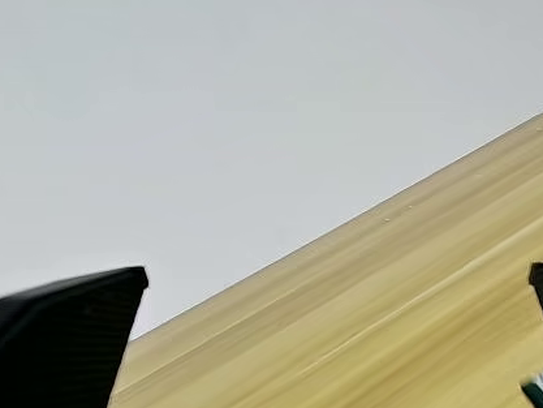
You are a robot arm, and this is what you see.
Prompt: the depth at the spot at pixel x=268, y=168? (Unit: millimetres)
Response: 694

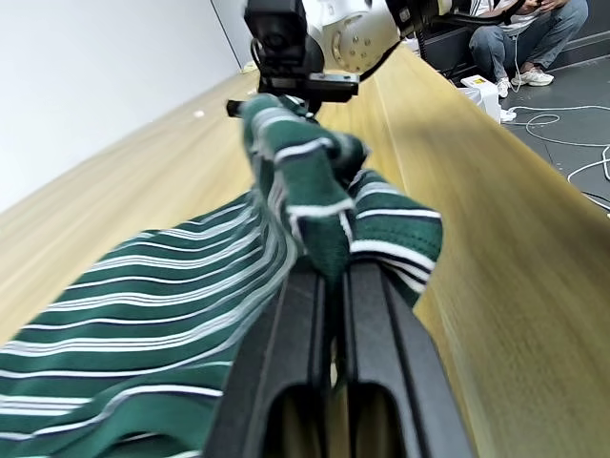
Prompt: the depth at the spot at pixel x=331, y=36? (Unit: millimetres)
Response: 304

